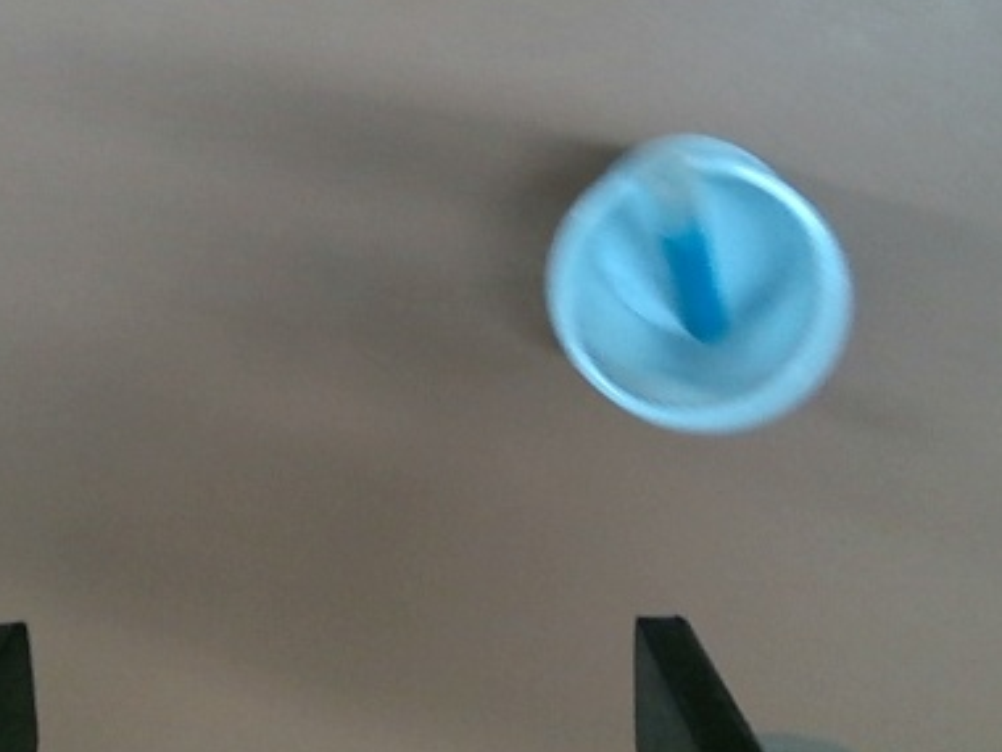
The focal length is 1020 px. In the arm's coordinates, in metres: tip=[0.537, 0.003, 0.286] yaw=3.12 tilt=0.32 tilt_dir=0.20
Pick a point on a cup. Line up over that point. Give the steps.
Cup: pixel (607, 341)
Going straight down, the gripper lands at: (576, 281)
Error right in the picture ≈ 0.019 m
Error up in the picture ≈ -0.010 m
Picture right, in the arm's axes = (cos(yaw), sin(yaw)) = (cos(3.12), sin(3.12)) = (-1.000, 0.022)
Picture up, in the arm's axes = (-sin(yaw), cos(yaw)) = (-0.022, -1.000)
Move = error right × picture right + error up × picture up = 0.019 × (-1.000, 0.022) + (-0.010) × (-0.022, -1.000) = (-0.019, 0.010) m
New position = tip + move = (0.537, 0.003) + (-0.019, 0.010) = (0.518, 0.013) m
Length of the move = √((-0.019)² + 0.010²) = 0.021 m
Already lined up (within 0.02 m)? 0.021 ≥ 0.02, so no
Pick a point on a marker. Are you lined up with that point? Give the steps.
Marker: pixel (700, 281)
Going straight down, the gripper lands at: (576, 281)
Error right in the picture ≈ 0.051 m
Error up in the picture ≈ 0.012 m
Picture right, in the arm's axes = (cos(yaw), sin(yaw)) = (cos(3.12), sin(3.12)) = (-1.000, 0.022)
Picture up, in the arm's axes = (-sin(yaw), cos(yaw)) = (-0.022, -1.000)
Move = error right × picture right + error up × picture up = 0.051 × (-1.000, 0.022) + 0.012 × (-0.022, -1.000) = (-0.051, -0.011) m
New position = tip + move = (0.537, 0.003) + (-0.051, -0.011) = (0.486, -0.008) m
Length of the move = √((-0.051)² + (-0.011)²) = 0.052 m
Lined up (within 0.02 m)? 0.052 ≥ 0.02, so no
